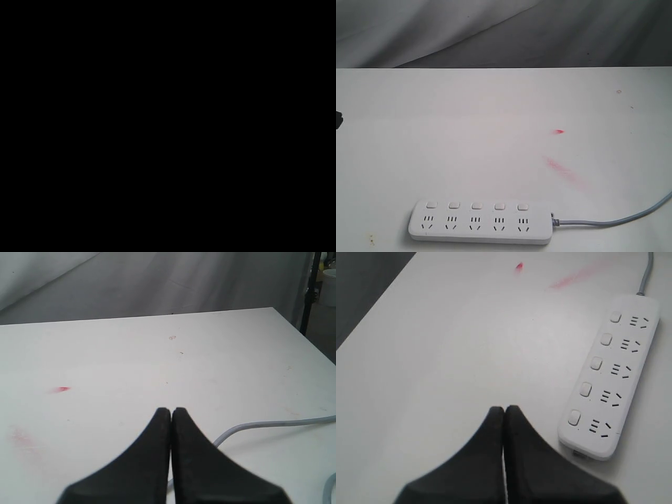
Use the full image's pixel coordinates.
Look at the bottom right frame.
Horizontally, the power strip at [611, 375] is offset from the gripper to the right.
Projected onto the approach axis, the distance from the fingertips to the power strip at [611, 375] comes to 22 centimetres.
